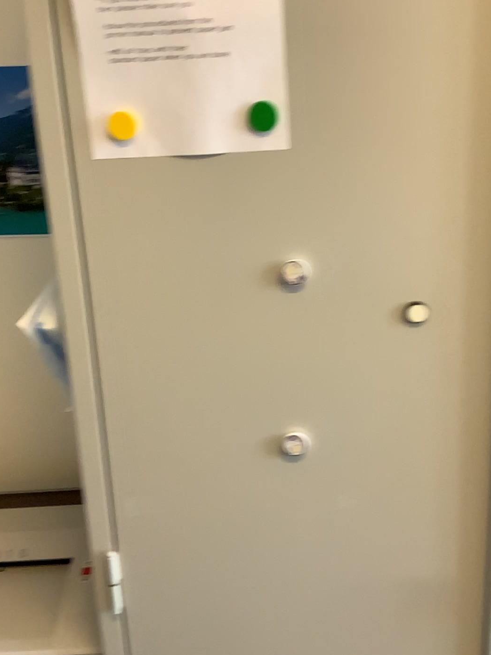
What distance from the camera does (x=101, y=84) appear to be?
2.57 feet

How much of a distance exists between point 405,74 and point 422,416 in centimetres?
39

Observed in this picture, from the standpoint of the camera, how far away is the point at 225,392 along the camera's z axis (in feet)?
2.93

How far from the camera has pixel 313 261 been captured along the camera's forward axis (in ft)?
2.72

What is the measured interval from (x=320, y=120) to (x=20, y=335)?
86 centimetres

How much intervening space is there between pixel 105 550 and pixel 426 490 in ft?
1.35

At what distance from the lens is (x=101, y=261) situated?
0.85m

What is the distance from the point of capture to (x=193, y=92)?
0.78 m

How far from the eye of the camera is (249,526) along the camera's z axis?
952 millimetres

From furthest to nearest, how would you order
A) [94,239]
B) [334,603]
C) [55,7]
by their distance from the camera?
[334,603] → [94,239] → [55,7]

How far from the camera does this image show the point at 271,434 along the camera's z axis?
0.91m

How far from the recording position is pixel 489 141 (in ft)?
2.51

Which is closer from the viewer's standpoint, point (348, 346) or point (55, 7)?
point (55, 7)

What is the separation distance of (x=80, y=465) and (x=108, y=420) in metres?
0.08

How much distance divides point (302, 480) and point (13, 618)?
0.51 metres

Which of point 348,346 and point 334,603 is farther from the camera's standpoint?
point 334,603

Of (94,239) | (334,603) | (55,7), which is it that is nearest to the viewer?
(55,7)

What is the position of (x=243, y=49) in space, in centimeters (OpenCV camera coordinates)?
(0, -28, 75)

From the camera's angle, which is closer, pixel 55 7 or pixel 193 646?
pixel 55 7

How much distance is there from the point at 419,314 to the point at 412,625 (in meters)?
0.43

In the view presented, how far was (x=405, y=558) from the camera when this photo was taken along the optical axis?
0.95 metres

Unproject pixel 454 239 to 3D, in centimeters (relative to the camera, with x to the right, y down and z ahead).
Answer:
(23, -9, 81)

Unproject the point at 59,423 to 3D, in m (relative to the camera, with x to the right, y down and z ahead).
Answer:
(-0.36, 0.19, 1.49)
